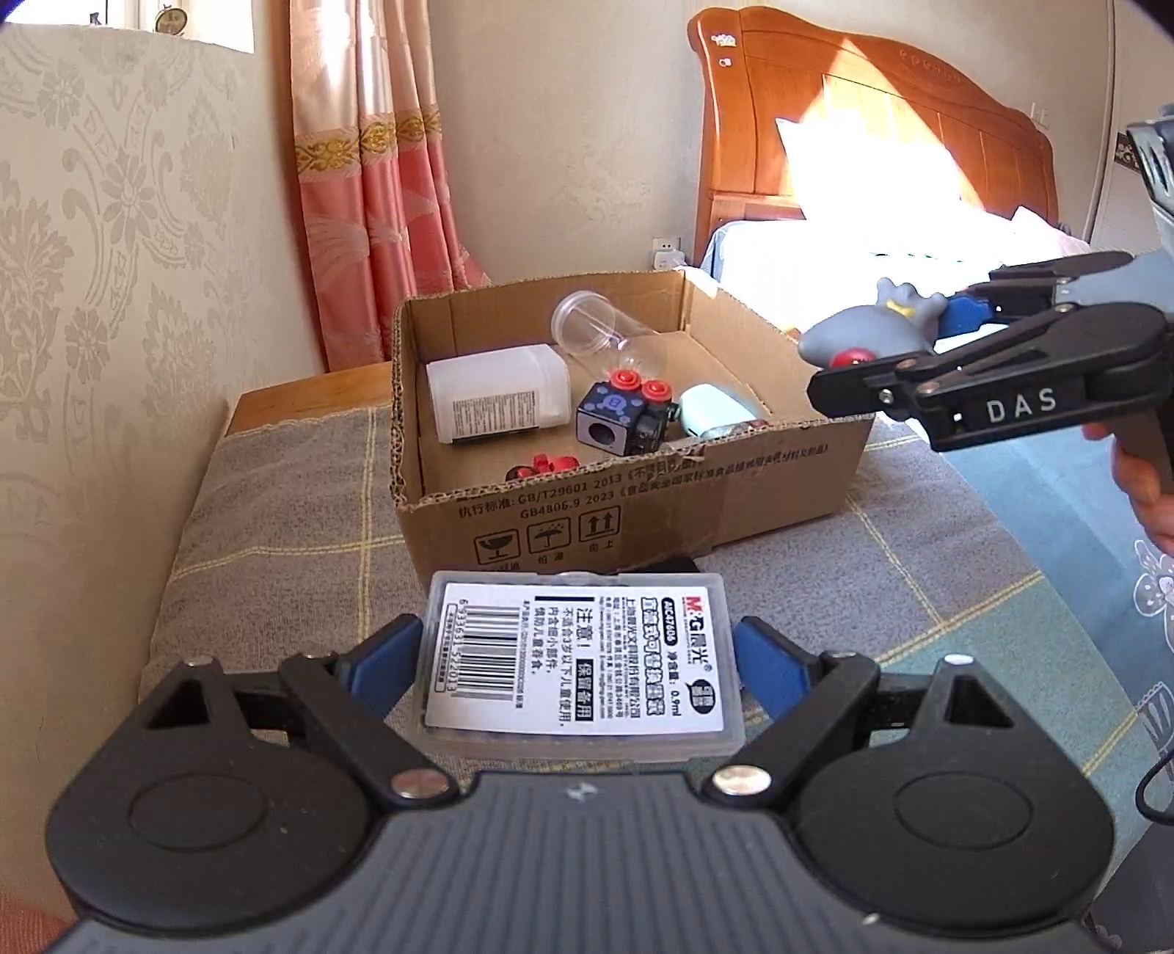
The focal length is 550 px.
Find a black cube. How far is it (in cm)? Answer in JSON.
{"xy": [624, 419], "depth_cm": 31.4}
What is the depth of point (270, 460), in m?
0.353
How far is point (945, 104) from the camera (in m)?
1.149
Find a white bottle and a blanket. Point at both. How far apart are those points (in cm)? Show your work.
White bottle: at (500, 393), depth ≈ 31.6 cm
Blanket: at (279, 514), depth ≈ 31.1 cm
Offset in the image plane ≈ 16.1 cm
Depth offset = 31.6 - 31.1 = 0.5 cm
Distance = sqrt(offset in the image plane^2 + depth offset^2) = sqrt(16.1^2 + 0.5^2) = 16.1 cm
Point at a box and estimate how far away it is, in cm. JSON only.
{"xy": [632, 514], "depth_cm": 25.6}
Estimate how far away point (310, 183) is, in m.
0.644
